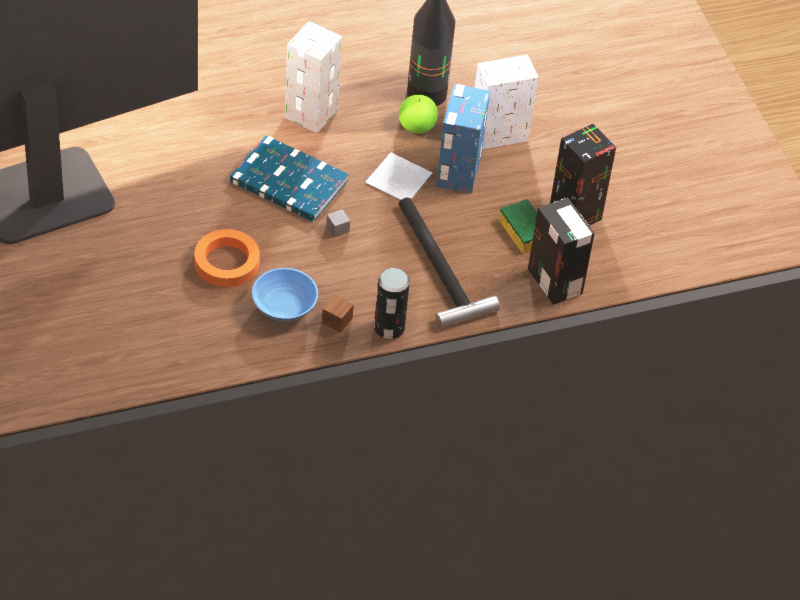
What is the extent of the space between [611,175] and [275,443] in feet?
3.175

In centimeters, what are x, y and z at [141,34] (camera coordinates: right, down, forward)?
(-43.8, -45.0, 382.5)

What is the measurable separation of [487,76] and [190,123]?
0.558 metres

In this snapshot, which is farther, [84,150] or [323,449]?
[84,150]

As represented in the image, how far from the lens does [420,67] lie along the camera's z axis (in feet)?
13.589

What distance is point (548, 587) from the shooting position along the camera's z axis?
412.5 centimetres

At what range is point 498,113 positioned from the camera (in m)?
4.091

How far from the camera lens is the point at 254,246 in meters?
3.935

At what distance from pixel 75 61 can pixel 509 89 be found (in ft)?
2.575

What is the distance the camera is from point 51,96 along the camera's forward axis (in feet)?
12.439

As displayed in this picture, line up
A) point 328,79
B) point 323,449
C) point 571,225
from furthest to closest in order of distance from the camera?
point 328,79 → point 571,225 → point 323,449

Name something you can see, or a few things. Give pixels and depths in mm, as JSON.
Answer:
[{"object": "sponge", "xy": [519, 223], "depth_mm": 4000}]

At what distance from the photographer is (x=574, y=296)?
155.07 inches

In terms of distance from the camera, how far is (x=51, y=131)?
12.641 ft

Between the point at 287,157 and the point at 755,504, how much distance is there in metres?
1.064

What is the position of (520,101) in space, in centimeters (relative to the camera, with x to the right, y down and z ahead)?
(21.8, -35.9, 408.4)

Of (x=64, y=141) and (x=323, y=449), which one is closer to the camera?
(x=323, y=449)

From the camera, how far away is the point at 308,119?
13.577ft
